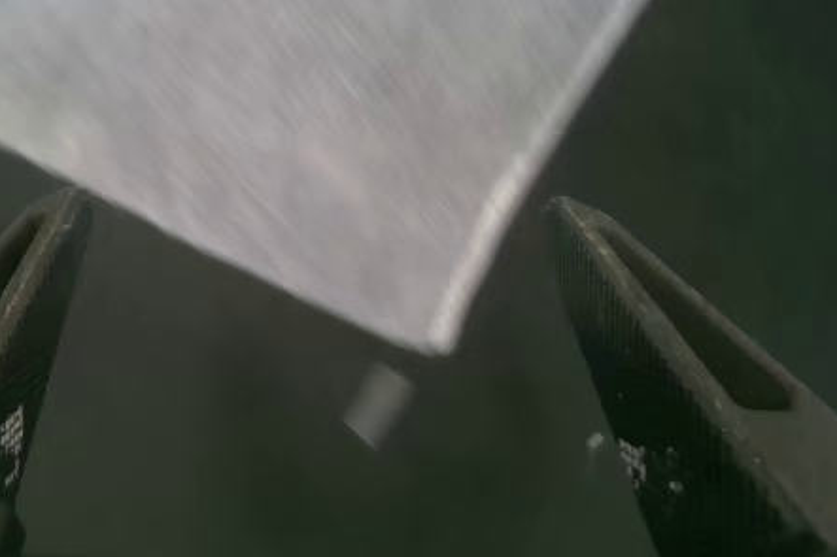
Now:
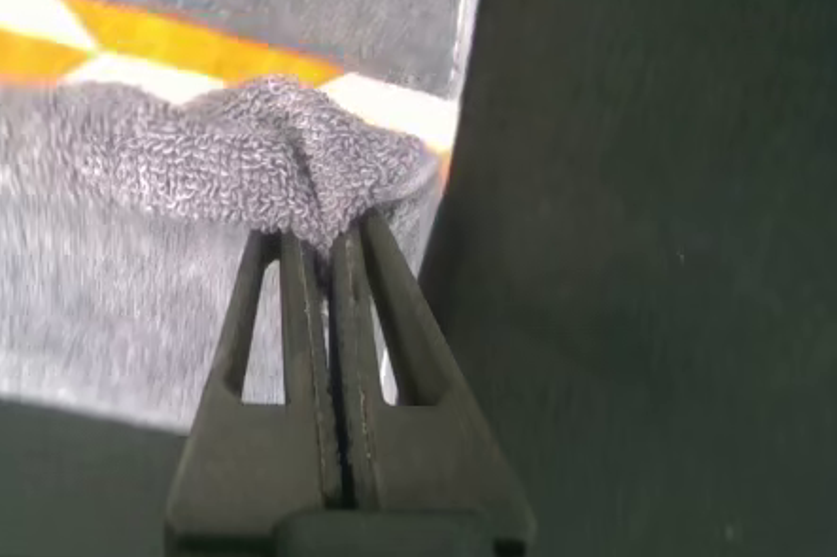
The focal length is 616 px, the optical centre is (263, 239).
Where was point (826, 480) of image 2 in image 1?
[828, 311]
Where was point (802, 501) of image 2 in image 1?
[807, 325]
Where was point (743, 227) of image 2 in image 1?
[821, 90]
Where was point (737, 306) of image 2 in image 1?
[801, 154]
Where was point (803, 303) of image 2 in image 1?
out of view
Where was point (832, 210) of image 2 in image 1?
out of view
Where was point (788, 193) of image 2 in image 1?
out of view
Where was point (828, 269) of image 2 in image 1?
out of view
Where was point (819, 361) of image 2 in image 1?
out of view
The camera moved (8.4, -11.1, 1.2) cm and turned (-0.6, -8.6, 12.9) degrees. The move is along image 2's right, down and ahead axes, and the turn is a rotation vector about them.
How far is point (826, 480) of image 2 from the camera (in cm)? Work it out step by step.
In image 1: (828, 311)
Lens distortion: small
With the camera's turn undone = (828, 311) rotated by (0.6, 8.6, -12.9) degrees = (1028, 155)
Shift in y = 155 - 480 = -325 px
Pixels from centre = 155 - 239 = -84 px
Depth = (focal length × move down - pixels from centre × move ahead) / shift = (616 × (-11.1) - (-84) × 1.2) / (-325) = (-6837.6 - (-100.8)) / (-325) = -6736.8 / (-325) = 20.7 cm
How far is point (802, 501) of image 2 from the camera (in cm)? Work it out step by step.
In image 1: (807, 325)
Lens distortion: small
With the camera's turn undone = (807, 325) rotated by (0.6, 8.6, -12.9) degrees = (1004, 177)
Shift in y = 177 - 501 = -324 px
Pixels from centre = 177 - 239 = -62 px
Depth = (focal length × move down - pixels from centre × move ahead) / shift = (616 × (-11.1) - (-62) × 1.2) / (-324) = (-6837.6 - (-74.4)) / (-324) = -6763.2 / (-324) = 20.9 cm
